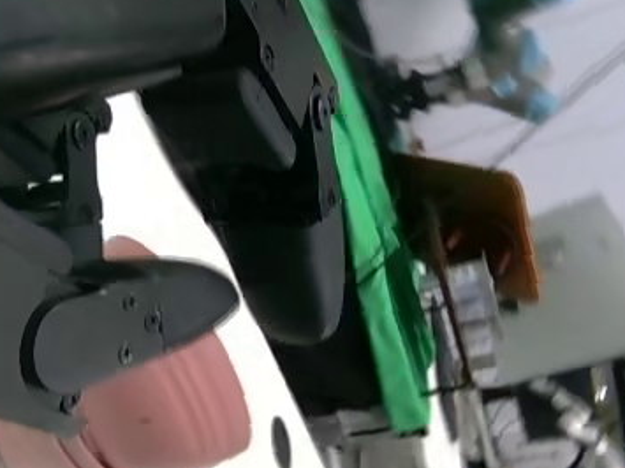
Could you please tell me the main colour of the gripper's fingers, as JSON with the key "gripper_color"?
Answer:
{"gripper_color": "black"}
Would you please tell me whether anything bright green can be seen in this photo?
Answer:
Yes, there is something bright green in view.
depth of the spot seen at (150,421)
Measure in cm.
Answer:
27.7 centimeters
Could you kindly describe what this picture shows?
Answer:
The jointed fingers of a robotic hand are close to the camera, with a rounded pink object on a white surface beneath them and a blurry, cluttered room with an orange container in the background.
